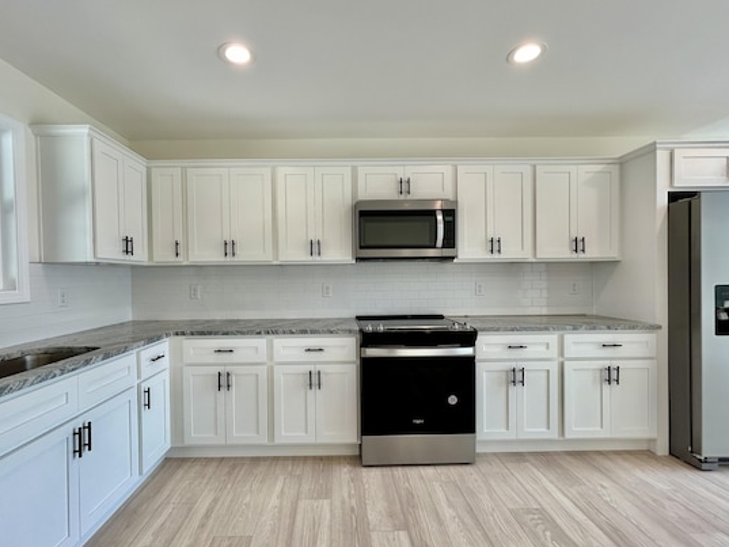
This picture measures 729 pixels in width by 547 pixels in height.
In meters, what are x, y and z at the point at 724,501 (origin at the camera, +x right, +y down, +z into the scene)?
(2.04, 1.30, 2.38)

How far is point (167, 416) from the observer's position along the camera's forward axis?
8.86 feet

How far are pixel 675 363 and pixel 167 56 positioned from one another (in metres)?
3.83

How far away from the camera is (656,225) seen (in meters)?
3.03

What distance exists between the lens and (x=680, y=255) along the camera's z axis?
290cm

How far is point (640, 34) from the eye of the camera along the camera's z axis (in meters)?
2.17

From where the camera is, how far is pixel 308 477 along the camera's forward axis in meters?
2.61

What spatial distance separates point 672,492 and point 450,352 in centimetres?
150

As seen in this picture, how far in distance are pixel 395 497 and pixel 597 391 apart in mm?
1704

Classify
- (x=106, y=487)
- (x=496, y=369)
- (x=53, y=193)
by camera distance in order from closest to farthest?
(x=106, y=487) < (x=53, y=193) < (x=496, y=369)

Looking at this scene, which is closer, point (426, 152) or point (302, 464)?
point (302, 464)

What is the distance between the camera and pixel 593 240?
11.1ft

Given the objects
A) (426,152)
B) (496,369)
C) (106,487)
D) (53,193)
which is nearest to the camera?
(106,487)

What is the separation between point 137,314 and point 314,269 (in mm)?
1601

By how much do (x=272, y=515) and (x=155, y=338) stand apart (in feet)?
4.30

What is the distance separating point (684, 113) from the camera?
3.25m

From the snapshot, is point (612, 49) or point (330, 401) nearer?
point (612, 49)

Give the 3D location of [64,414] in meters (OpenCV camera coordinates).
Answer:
(-1.31, 0.62, 1.67)

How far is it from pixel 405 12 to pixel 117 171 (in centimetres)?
210

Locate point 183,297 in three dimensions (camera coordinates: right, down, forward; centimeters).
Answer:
(-160, 22, 345)

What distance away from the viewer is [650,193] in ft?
10.1

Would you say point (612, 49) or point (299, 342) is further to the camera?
point (299, 342)

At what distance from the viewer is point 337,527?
206 centimetres
